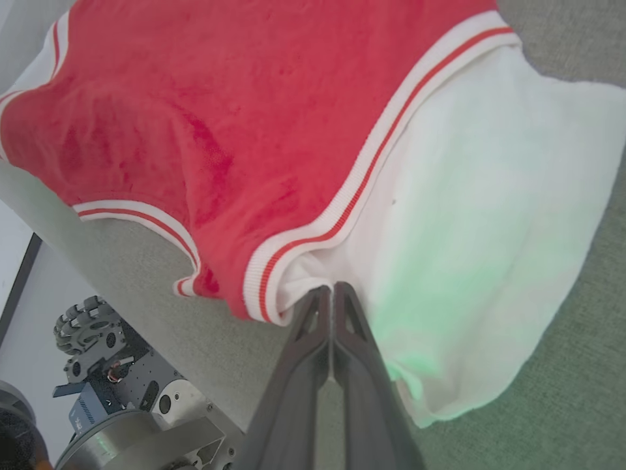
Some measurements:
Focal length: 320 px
camera-to-point at (x=81, y=135) distance: 9.1 in
the point at (x=280, y=130) z-depth: 6.7 in
the point at (x=126, y=418) distance to camera: 16.2 in
3D dist the point at (x=280, y=130) to the point at (x=565, y=405): 6.8 in
